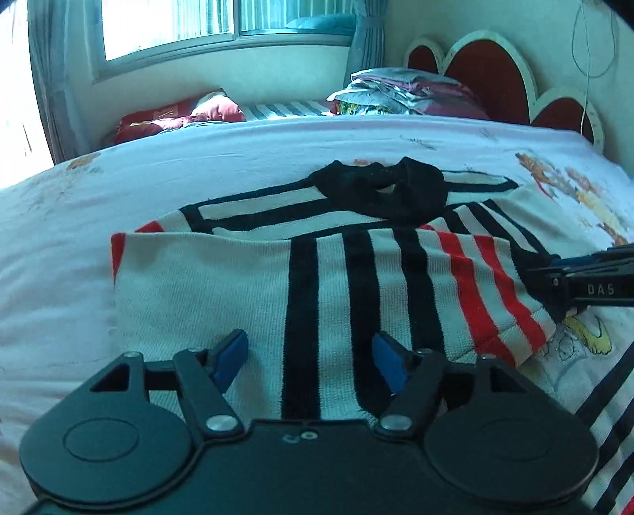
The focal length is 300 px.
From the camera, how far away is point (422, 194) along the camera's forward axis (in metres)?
0.279

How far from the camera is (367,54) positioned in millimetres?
1503

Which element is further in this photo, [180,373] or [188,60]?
[188,60]

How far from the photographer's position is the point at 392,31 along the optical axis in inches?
56.75

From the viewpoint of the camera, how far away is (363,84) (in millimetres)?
1222

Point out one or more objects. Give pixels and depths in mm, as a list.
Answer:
- striped sweater [221,286]: 180 mm
- black collar [390,189]: 284 mm
- bed [59,245]: 208 mm

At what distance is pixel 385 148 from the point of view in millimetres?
371

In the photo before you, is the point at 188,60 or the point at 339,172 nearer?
the point at 339,172

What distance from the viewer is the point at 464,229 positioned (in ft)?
0.784

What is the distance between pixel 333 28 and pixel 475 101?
121.6 cm

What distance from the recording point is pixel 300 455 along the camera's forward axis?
0.167ft

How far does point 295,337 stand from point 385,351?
0.055m

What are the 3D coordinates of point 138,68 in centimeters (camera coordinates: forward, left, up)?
(117.9, 98.1, 114.5)

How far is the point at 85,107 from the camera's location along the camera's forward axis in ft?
3.776

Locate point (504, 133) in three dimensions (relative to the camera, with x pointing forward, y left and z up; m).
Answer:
(0.518, -0.446, 0.311)

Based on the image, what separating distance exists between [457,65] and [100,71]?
2.070 meters

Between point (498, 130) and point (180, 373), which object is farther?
point (498, 130)

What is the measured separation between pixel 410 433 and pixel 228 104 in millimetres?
1461
